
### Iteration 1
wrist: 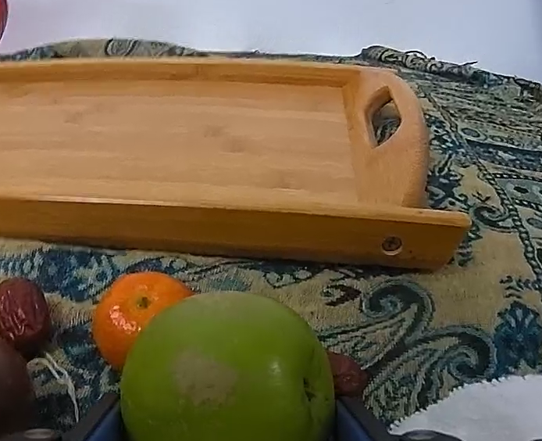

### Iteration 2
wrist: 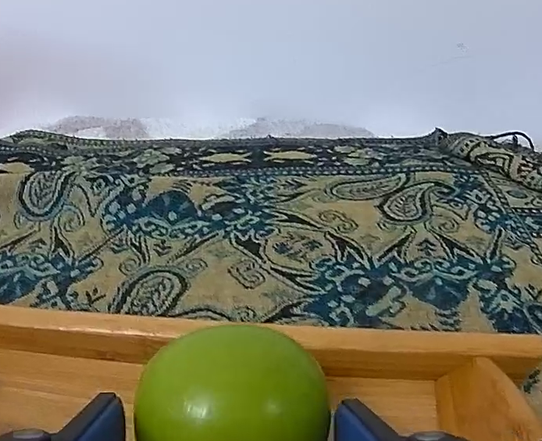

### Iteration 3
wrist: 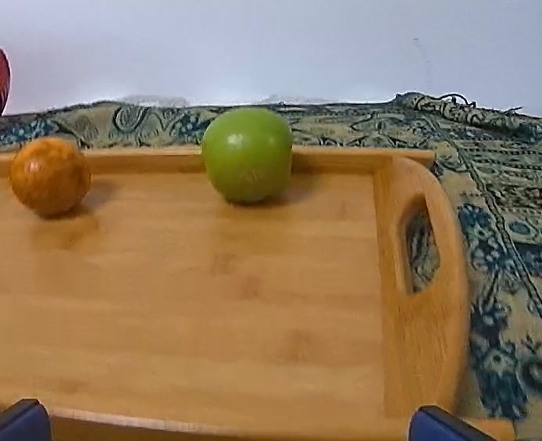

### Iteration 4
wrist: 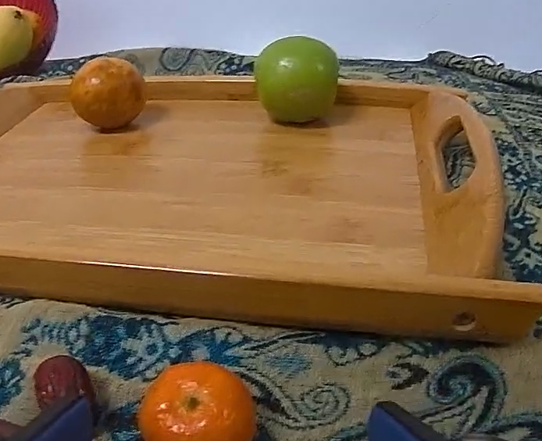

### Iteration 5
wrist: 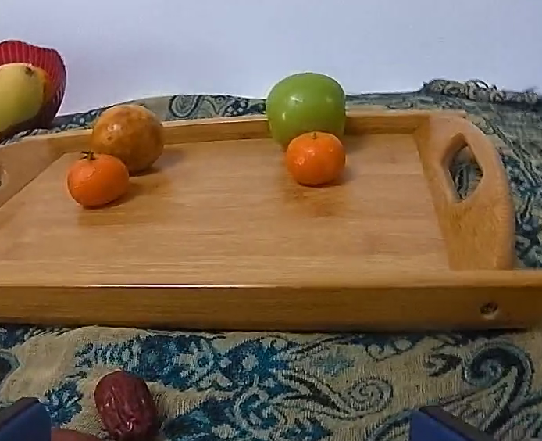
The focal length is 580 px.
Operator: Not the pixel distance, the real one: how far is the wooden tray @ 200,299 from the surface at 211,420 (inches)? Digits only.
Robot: 2.1
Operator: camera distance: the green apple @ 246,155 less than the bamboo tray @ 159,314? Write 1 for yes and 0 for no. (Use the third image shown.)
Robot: 0
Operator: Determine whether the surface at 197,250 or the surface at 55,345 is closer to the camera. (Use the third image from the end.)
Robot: surface at 55,345
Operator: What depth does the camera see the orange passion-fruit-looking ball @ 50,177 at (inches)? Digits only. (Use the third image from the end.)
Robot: 13.6
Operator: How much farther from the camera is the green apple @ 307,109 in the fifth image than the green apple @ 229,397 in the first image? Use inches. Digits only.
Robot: 10.8
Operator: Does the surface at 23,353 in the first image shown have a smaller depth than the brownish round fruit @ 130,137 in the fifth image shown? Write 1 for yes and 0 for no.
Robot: 1
